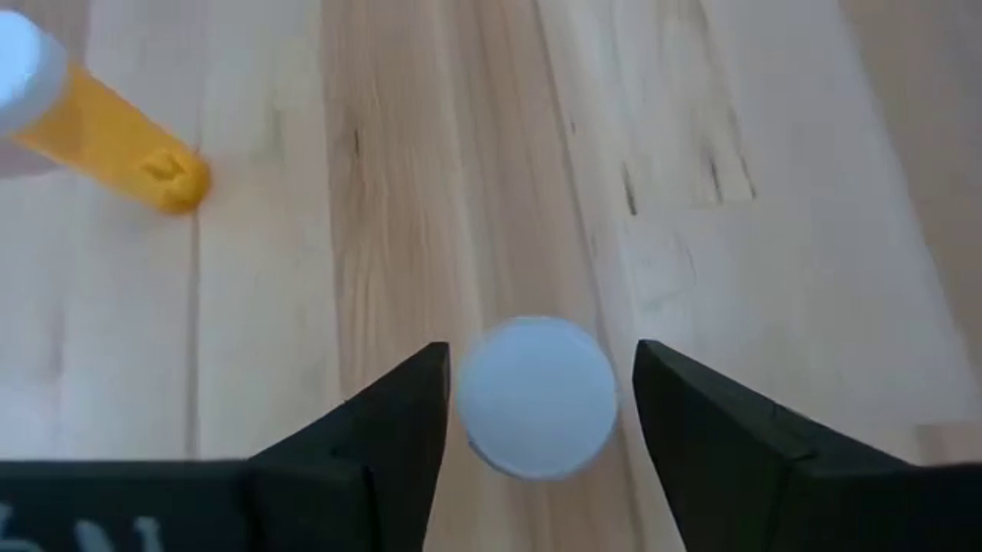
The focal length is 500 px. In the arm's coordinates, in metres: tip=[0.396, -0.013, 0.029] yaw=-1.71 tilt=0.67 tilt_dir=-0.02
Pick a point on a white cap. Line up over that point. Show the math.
White cap: pixel (537, 390)
Going straight down, the gripper lands at: (545, 361)
Offset right in the picture ≈ -0.002 m
Offset up in the picture ≈ -0.008 m
Picture right, in the arm's axes = (cos(yaw), sin(yaw)) = (cos(-1.71), sin(-1.71)) = (-0.139, -0.990)
Picture up, in the arm's axes = (-sin(yaw), cos(yaw)) = (0.990, -0.139)
Move = offset right × picture right + offset up × picture up = -0.002 × (-0.139, -0.990) + (-0.008) × (0.990, -0.139) = (-0.008, 0.003) m
Goal = tip + move = (0.396, -0.013) + (-0.008, 0.003) = (0.388, -0.010) m
Distance to move = √((-0.008)² + 0.003²) = 0.009 m
Lined up before moving (within 0.02 m)? 0.009 < 0.02, so yes
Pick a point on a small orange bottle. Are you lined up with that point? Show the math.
Small orange bottle: pixel (69, 120)
Going straight down, the gripper lands at: (545, 361)
Offset right in the picture ≈ -0.110 m
Offset up in the picture ≈ 0.054 m
Picture right, in the arm's axes = (cos(yaw), sin(yaw)) = (cos(-1.71), sin(-1.71)) = (-0.139, -0.990)
Picture up, in the arm's axes = (-sin(yaw), cos(yaw)) = (0.990, -0.139)
Move = offset right × picture right + offset up × picture up = -0.110 × (-0.139, -0.990) + 0.054 × (0.990, -0.139) = (0.069, 0.101) m
Goal = tip + move = (0.396, -0.013) + (0.069, 0.101) = (0.465, 0.088) m
Distance to move = √(0.069² + 0.101²) = 0.122 m
Lined up (within 0.02 m)? 0.122 ≥ 0.02, so no
